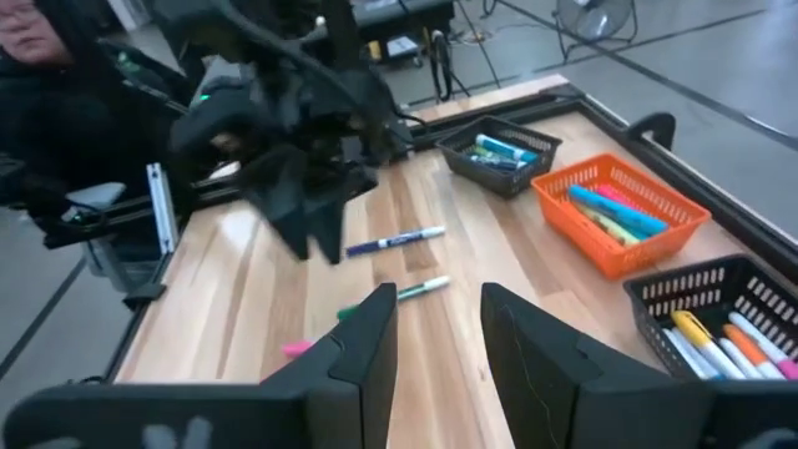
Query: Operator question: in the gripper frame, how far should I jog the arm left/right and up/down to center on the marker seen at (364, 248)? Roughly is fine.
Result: left by 59mm and down by 163mm
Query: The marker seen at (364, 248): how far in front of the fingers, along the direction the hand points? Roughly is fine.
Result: approx. 403mm
